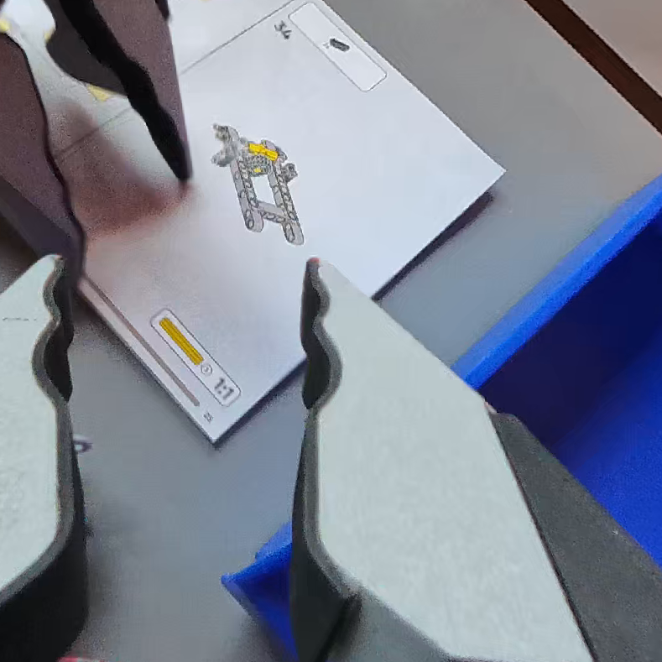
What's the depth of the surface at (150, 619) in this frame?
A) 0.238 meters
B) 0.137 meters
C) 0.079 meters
A)
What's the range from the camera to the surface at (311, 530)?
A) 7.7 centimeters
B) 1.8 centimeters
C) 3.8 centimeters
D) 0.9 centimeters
A)
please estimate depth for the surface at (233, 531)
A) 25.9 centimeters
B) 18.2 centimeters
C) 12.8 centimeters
A)
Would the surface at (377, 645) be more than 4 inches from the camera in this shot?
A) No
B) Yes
A)
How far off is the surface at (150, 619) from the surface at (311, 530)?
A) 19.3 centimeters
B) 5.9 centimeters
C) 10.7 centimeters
A)
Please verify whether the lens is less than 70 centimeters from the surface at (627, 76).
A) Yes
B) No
A)
